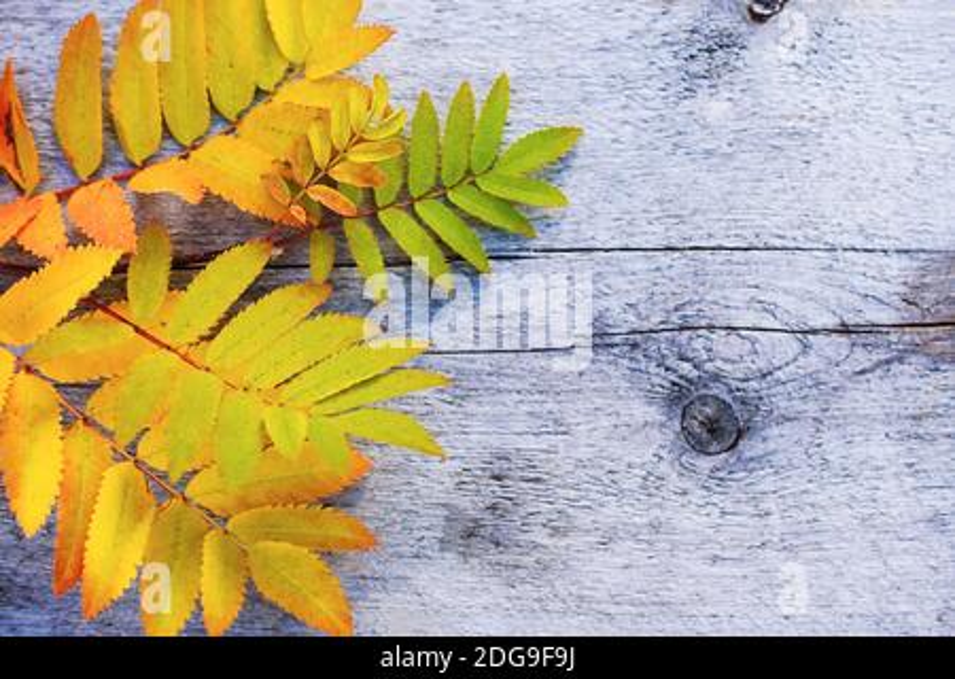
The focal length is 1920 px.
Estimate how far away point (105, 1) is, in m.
0.566
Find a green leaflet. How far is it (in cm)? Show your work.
Pixel: (264, 325)
Opposite edges: (209, 363), (325, 287)
Span in the image = √((325 − 209)² + (363 − 287)²) = 139 px
Actual span ≈ 3.9 cm
Depth = focal length × actual span ÷ span in the image = 1920 × 3.9 ÷ 139 = 53.9 cm
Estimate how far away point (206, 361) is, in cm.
52.4
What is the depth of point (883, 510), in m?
0.571
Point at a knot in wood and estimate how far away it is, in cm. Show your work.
Pixel: (712, 425)
Opposite edges: (688, 404), (733, 446)
Span in the image = √((733 − 688)² + (446 − 404)²) = 62 px
Actual span ≈ 1.8 cm
Depth = focal length × actual span ÷ span in the image = 1920 × 1.8 ÷ 62 = 55.7 cm
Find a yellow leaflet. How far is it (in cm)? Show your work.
Pixel: (276, 482)
Opposite edges: (189, 495), (370, 467)
Span in the image = √((370 − 189)² + (495 − 467)²) = 183 px
Actual span ≈ 5.1 cm
Depth = focal length × actual span ÷ span in the image = 1920 × 5.1 ÷ 183 = 53.5 cm
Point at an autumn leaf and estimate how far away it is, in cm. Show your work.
Pixel: (81, 96)
Opposite edges: (79, 177), (88, 15)
Span in the image = √((88 − 79)² + (177 − 15)²) = 162 px
Actual span ≈ 4.5 cm
Depth = focal length × actual span ÷ span in the image = 1920 × 4.5 ÷ 162 = 53.3 cm
